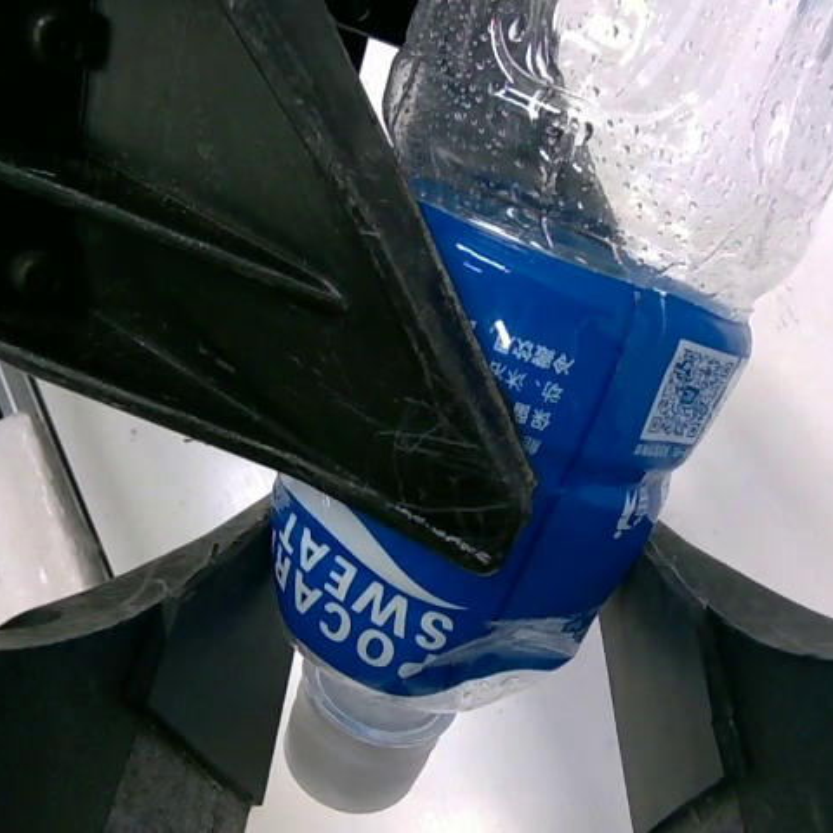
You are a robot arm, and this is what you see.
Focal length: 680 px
I need to move sideways to line up with the bottle at <570, 131>, and the move is 18 mm right.
The lateral offset of the blue label at <615, 372> from the gripper fingertips is 24 mm right.
Projected onto the approach axis, the distance from the fingertips to the bottle at <570, 131> comes to 6 mm.
